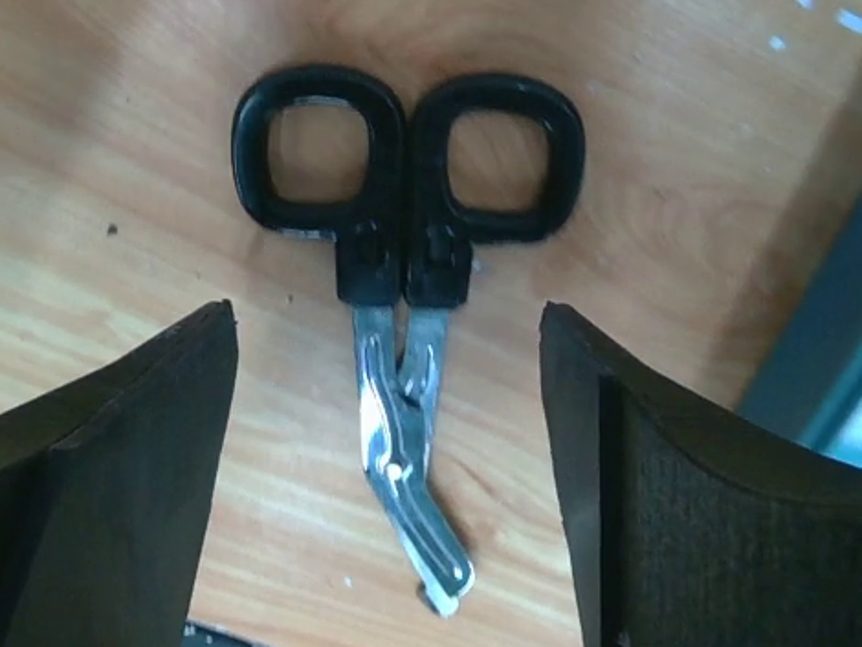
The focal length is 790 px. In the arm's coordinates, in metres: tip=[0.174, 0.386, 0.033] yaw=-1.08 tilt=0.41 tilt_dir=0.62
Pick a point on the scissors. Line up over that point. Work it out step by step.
Scissors: at (400, 231)
Where the gripper would land: (390, 299)
Error right in the picture ≈ 0.003 m
Error up in the picture ≈ 0.016 m
Picture right, in the arm's axes = (cos(yaw), sin(yaw)) = (cos(-1.08), sin(-1.08)) = (0.471, -0.882)
Picture up, in the arm's axes = (-sin(yaw), cos(yaw)) = (0.882, 0.471)
Move = error right × picture right + error up × picture up = 0.003 × (0.471, -0.882) + 0.016 × (0.882, 0.471) = (0.016, 0.005) m
New position = tip + move = (0.174, 0.386) + (0.016, 0.005) = (0.190, 0.391) m
Distance to move = √(0.016² + 0.005²) = 0.017 m
Already lined up (within 0.02 m)? 0.017 < 0.02, so yes
